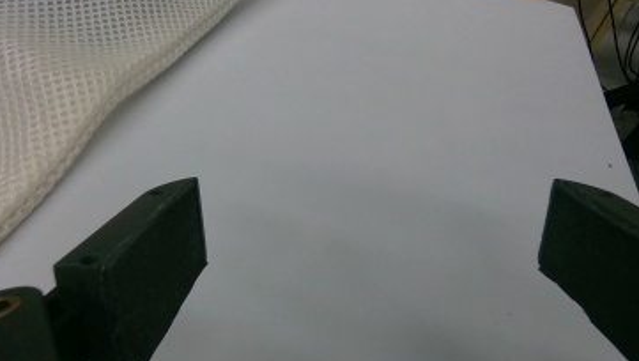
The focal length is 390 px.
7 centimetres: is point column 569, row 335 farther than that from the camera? Yep.
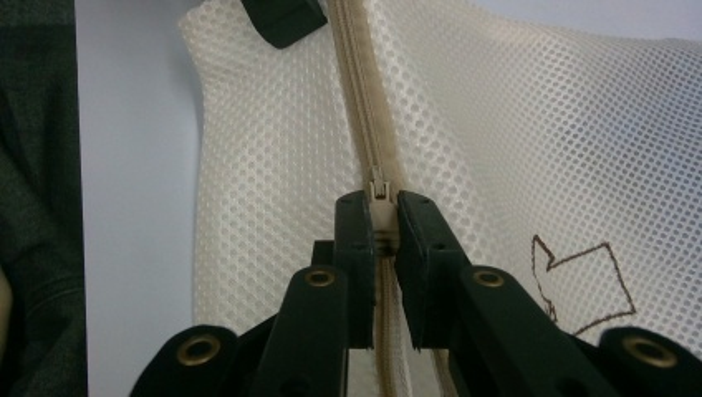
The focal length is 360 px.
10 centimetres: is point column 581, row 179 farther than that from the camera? Yep.
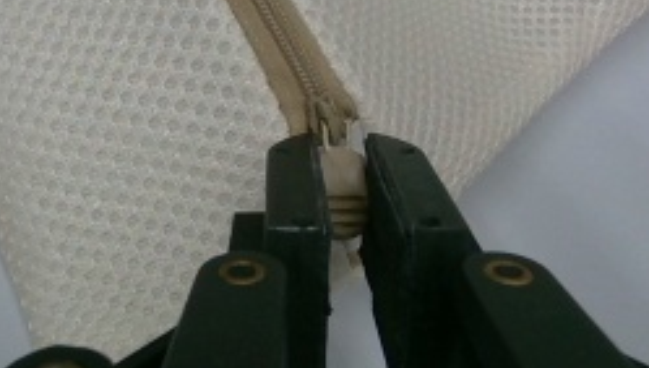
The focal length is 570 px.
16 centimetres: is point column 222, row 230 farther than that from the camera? Nope.
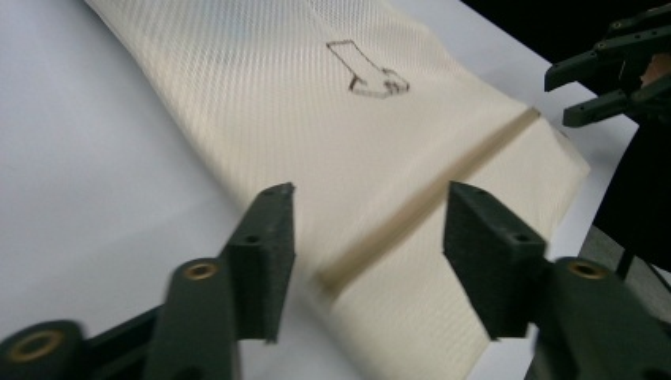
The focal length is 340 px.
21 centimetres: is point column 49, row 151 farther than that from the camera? Nope.
